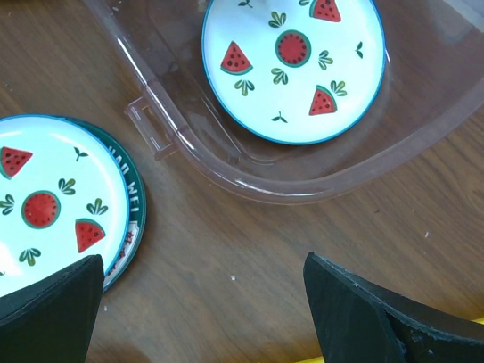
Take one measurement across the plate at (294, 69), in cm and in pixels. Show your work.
Real size ≈ 19.8 cm
Edges: (206, 72), (382, 72)
Size in the image = 382 - 206 = 176 px
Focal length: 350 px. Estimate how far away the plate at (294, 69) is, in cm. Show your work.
Depth = focal length * real size / size in the image = 350 * 19.8 / 176 = 39.4 cm
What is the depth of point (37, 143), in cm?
36.8
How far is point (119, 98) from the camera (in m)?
0.413
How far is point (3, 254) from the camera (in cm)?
34.8
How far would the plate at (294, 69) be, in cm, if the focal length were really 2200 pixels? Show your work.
Depth = focal length * real size / size in the image = 2200 * 19.8 / 176 = 247.5 cm
